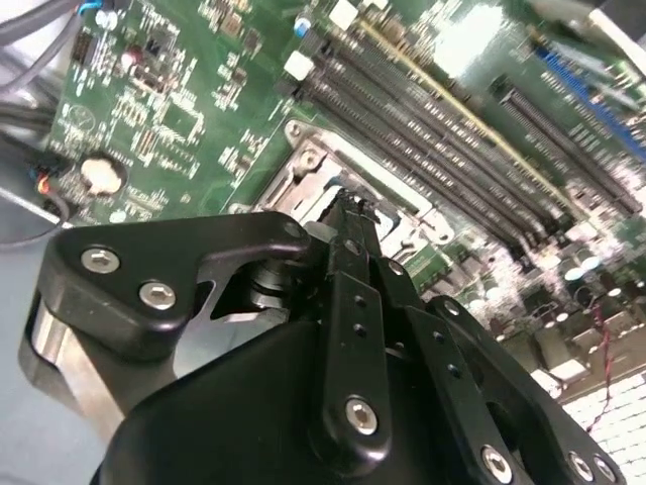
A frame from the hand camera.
Of pixel (486, 83) and pixel (97, 265), which has the smaller depth? Tell me briefly.
Answer: Of the two, pixel (486, 83) and pixel (97, 265), the one nearest the camera is pixel (97, 265).
If I drew a straight line from pixel (97, 265) to pixel (154, 114), how long would it be (cm)? Tell me briefly.
Answer: The direct distance between pixel (97, 265) and pixel (154, 114) works out to 13.6 centimeters.
From where this photo was taken, how far away is pixel (154, 114) (cm)? Tell me briefly.
Answer: From the lens, pixel (154, 114) is about 18.4 centimeters away.
Estimate how far pixel (603, 413) lies from pixel (276, 373) in the physical scene. [cm] Tell me briefly.
Answer: The real-world distance between pixel (276, 373) and pixel (603, 413) is approximately 21.7 centimeters.
